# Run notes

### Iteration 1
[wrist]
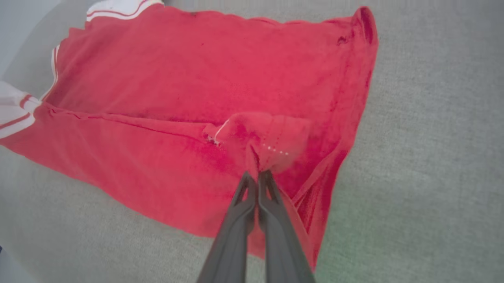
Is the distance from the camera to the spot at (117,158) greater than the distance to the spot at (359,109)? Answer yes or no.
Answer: yes
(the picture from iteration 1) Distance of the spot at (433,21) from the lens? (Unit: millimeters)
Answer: Around 193 mm.

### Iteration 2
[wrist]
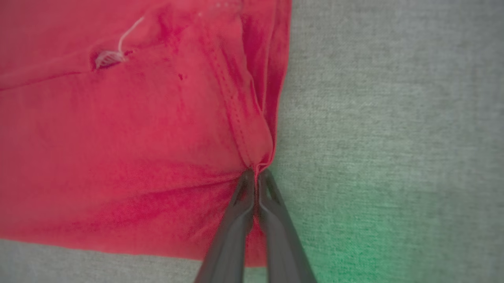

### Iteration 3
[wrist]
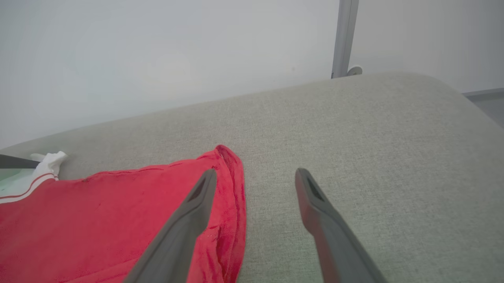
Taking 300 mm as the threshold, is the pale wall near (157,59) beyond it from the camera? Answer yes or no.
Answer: yes

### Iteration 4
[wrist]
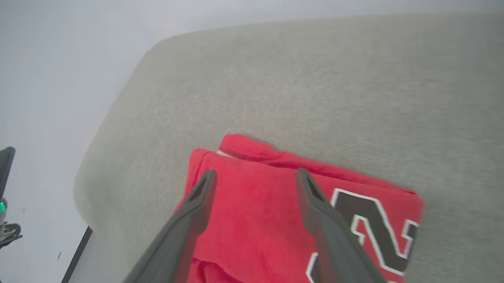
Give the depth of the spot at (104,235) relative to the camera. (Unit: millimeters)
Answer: Looks like 338 mm.
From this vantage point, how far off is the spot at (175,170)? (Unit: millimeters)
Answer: About 295 mm from the camera.

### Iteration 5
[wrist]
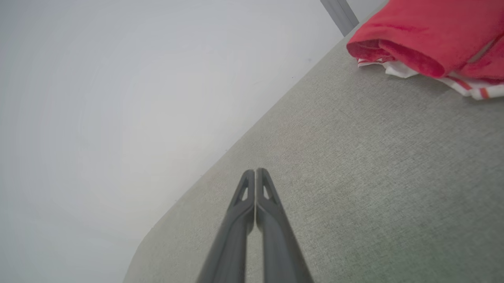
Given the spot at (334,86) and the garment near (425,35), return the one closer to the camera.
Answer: The garment near (425,35) sits closer.
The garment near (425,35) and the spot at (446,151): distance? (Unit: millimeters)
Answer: Somewhere around 97 mm.
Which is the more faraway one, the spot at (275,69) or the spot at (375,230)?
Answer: The spot at (275,69) sits farther back.
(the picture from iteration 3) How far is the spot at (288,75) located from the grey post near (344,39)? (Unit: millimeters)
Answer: Just about 164 mm.
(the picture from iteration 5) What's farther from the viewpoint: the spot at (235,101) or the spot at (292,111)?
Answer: The spot at (235,101) is farther.
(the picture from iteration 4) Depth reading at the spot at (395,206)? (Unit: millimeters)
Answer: Roughly 152 mm from the viewpoint.
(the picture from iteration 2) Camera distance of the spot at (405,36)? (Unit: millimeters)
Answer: 84 mm.
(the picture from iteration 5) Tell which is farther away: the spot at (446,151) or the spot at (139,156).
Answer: The spot at (139,156) is deeper.
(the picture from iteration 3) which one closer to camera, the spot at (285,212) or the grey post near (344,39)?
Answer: The spot at (285,212) is closer to the camera.
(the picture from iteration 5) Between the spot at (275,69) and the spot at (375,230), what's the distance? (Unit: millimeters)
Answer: Close to 502 mm.
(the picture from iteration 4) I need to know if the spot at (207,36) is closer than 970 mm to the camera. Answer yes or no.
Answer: yes
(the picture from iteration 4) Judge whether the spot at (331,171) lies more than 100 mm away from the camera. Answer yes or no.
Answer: yes
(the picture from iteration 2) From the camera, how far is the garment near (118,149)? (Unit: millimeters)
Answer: Roughly 98 mm.
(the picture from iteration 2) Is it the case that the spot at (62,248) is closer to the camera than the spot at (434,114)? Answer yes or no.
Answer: no
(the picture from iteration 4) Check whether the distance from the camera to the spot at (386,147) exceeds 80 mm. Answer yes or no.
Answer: yes
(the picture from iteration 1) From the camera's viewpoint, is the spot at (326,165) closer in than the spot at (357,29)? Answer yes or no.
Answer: yes
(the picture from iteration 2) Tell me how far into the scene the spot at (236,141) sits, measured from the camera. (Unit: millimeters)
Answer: It's 90 mm away.
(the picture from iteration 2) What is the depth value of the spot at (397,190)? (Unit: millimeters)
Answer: Somewhere near 84 mm.
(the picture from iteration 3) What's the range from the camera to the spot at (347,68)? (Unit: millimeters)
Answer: I'd estimate 545 mm.
